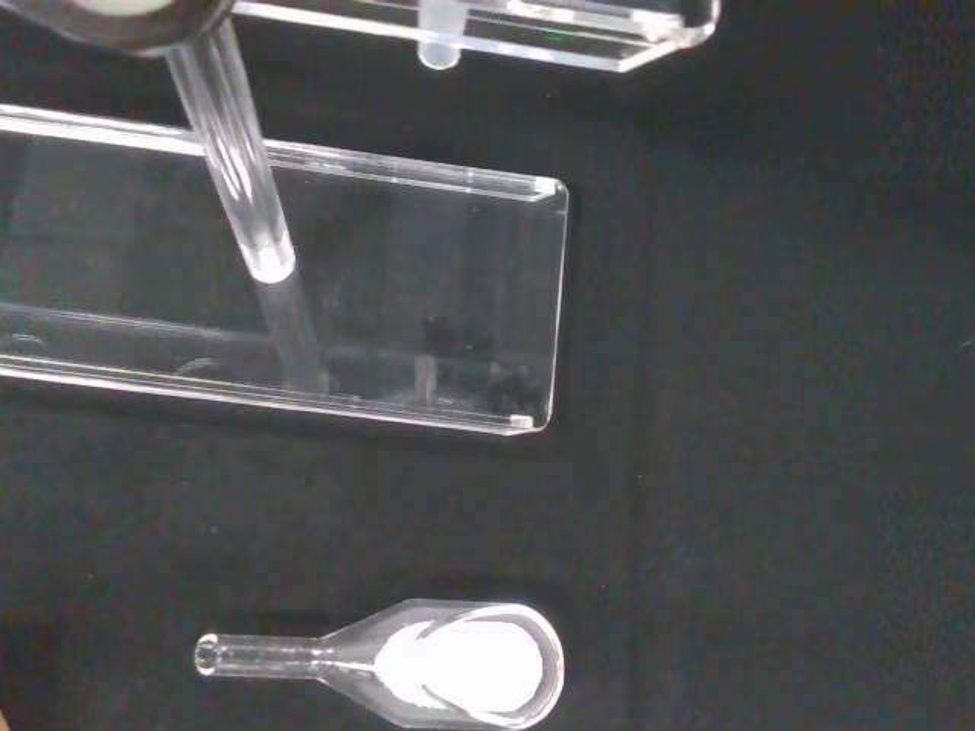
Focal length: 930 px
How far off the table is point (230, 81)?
It's 10.8 centimetres up.

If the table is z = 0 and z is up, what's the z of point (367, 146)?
It's 0.0 centimetres up.

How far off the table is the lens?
The camera is at 29.7 centimetres.

